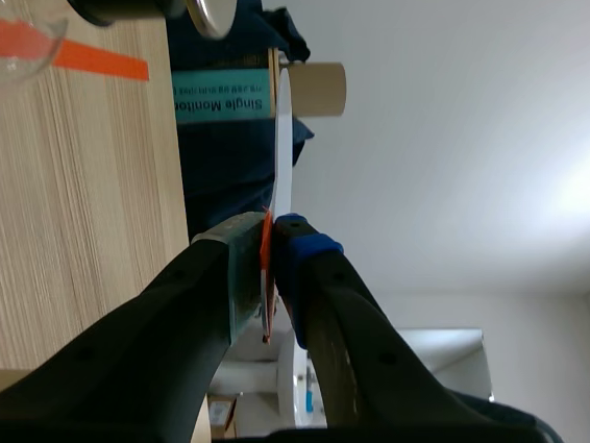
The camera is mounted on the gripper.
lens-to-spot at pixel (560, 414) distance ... 2.202 m.
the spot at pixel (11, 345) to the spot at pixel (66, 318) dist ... 0.048 m.
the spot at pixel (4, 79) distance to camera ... 0.235 m.
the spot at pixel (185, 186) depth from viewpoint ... 0.570 m.
